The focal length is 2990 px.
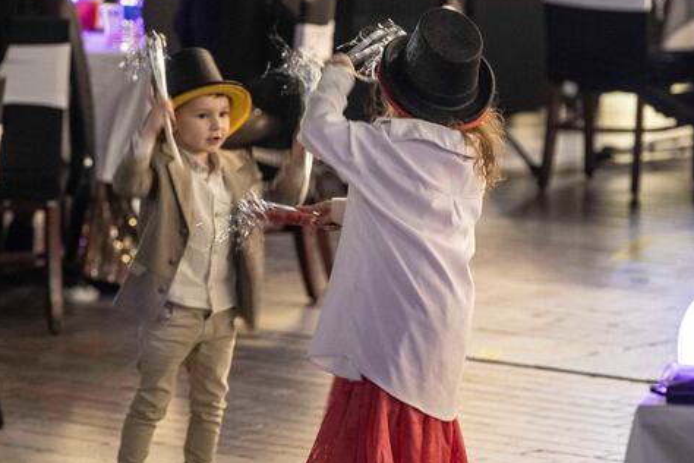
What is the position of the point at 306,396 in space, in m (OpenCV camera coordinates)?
(-0.13, 0.53, 9.63)

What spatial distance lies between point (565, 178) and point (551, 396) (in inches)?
258

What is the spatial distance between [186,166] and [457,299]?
1285 millimetres

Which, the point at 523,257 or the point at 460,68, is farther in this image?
the point at 523,257

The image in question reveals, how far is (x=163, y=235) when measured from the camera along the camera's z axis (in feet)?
24.5

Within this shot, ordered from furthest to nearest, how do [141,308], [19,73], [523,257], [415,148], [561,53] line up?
[561,53] > [523,257] > [19,73] > [141,308] > [415,148]

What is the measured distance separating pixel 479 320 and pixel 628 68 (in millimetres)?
3926

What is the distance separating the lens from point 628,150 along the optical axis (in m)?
17.0

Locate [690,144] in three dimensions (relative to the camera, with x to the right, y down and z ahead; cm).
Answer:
(204, -52, 1776)

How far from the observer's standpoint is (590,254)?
12982 millimetres

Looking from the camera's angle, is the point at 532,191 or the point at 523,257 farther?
the point at 532,191

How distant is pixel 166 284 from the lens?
24.6 ft

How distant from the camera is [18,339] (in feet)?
35.5

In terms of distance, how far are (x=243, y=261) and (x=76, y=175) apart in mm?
4140

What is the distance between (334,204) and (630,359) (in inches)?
147

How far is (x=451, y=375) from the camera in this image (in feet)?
21.2

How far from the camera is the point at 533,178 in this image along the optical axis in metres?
16.1

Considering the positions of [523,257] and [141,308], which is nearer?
[141,308]

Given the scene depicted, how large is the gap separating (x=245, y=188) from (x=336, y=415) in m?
1.22

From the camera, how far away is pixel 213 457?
304 inches

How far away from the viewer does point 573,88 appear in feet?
60.2

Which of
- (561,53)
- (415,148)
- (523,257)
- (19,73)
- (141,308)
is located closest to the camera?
(415,148)

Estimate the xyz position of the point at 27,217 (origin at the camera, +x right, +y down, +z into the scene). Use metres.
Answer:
(-1.29, -0.06, 12.14)
